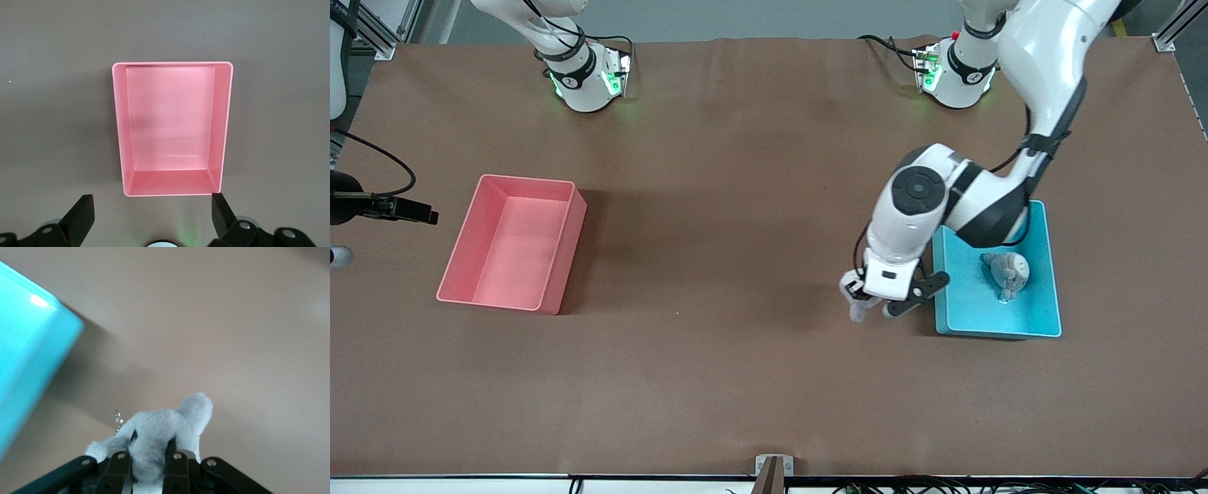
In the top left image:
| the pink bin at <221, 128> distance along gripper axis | 30.6 cm |
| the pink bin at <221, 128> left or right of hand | right |
